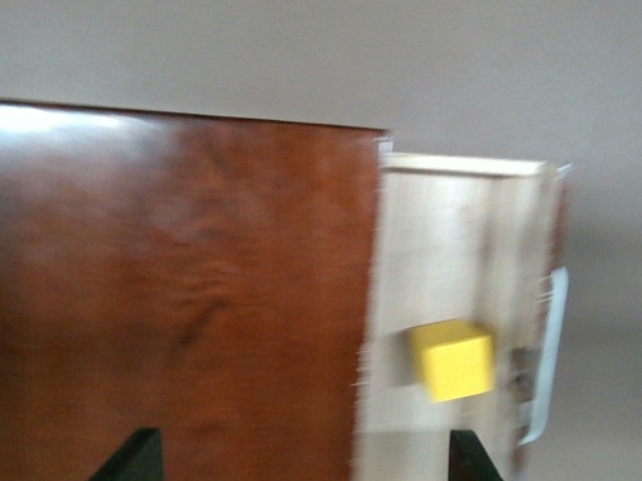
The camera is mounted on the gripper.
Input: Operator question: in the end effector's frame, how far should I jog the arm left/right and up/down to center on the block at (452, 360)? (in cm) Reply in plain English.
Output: To center the block at (452, 360) on the tool axis, the gripper moves 11.1 cm to the right and 3.8 cm down.
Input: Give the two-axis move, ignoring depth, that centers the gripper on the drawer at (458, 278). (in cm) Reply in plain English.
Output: 13.6 cm to the right and 2.4 cm up to line up with the drawer at (458, 278).
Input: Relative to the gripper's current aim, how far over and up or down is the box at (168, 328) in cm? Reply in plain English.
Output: 9.7 cm to the left and 1.2 cm up.
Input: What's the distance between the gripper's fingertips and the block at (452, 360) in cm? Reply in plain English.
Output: Close to 28.2 cm.
